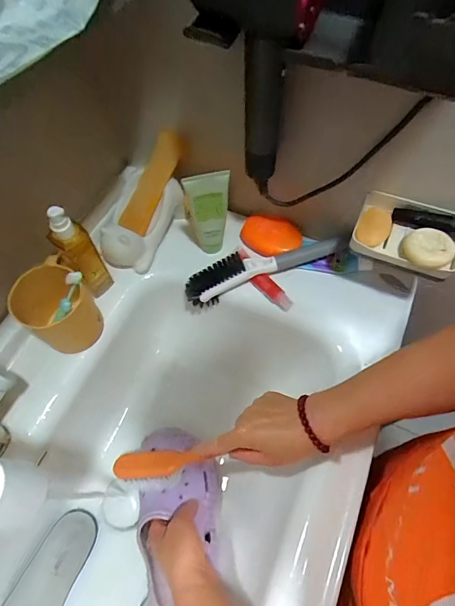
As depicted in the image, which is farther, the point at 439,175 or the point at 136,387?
the point at 136,387

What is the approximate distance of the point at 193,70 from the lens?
1.251 ft

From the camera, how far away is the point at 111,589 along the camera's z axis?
0.52 metres

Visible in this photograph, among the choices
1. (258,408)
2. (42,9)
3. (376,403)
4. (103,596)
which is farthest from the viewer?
(103,596)

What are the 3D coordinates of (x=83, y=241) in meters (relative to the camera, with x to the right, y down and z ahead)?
(-0.177, -0.075, 0.452)

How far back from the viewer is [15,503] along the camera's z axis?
19.93 inches

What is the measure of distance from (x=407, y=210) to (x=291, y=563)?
0.46 meters

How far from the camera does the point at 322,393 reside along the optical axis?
0.42 meters

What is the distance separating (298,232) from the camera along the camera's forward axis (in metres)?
0.56

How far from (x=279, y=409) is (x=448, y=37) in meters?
0.36

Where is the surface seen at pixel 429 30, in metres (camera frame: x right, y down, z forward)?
(0.131, -0.177, 0.238)

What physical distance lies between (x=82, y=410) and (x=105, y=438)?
0.179 feet

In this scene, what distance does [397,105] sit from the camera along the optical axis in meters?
0.37

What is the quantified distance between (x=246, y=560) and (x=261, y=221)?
465 millimetres

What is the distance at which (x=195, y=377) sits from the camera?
23.17 inches

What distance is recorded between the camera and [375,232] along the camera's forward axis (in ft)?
1.62

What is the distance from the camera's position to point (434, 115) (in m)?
0.32

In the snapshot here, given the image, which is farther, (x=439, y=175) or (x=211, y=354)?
(x=211, y=354)

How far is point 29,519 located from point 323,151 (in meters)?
0.64

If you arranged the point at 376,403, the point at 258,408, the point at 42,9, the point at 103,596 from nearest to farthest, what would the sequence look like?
the point at 42,9
the point at 376,403
the point at 258,408
the point at 103,596

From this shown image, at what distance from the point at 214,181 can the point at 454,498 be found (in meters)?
0.39

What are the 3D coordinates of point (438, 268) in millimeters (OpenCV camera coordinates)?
(243, -39, 423)

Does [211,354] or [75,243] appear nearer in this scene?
[75,243]
